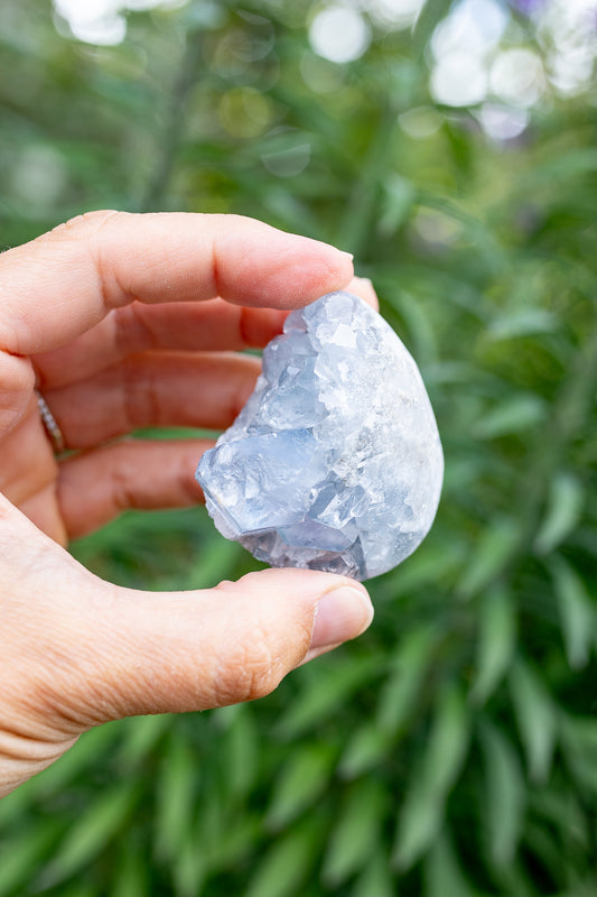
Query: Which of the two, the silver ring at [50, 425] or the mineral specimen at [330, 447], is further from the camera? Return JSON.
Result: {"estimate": "silver ring"}
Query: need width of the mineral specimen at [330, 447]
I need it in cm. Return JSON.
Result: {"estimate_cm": 4.7}
